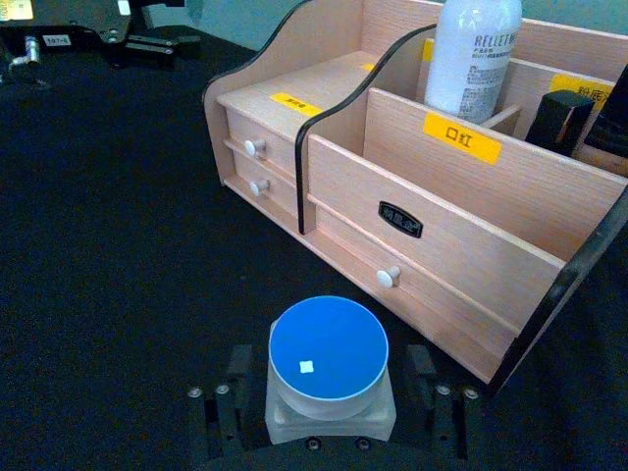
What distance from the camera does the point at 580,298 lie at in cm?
25.6

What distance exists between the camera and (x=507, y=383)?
0.706 ft

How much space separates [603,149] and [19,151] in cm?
51.6

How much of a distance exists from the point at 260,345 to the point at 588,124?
0.230 m

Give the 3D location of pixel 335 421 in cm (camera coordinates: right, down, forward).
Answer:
(1.0, 8.0, 16.6)

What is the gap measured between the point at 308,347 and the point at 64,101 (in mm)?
523

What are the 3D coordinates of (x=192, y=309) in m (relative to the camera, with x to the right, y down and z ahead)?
(-0.079, 0.049, 0.257)

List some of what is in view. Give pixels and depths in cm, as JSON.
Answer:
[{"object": "blue lid", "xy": [328, 348], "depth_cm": 17.2}]

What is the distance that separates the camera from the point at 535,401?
0.677 feet

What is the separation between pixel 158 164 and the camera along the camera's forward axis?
39.3 cm

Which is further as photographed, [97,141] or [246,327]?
[97,141]

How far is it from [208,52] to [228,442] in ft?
2.222

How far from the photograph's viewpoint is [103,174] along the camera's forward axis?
1.246ft

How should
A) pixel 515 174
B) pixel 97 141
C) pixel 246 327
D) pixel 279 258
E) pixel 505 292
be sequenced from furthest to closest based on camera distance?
pixel 97 141, pixel 279 258, pixel 246 327, pixel 515 174, pixel 505 292

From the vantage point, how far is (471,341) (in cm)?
22.5

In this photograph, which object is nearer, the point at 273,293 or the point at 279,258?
the point at 273,293

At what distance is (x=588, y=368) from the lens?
0.718 feet

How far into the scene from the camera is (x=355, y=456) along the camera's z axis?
0.099 metres
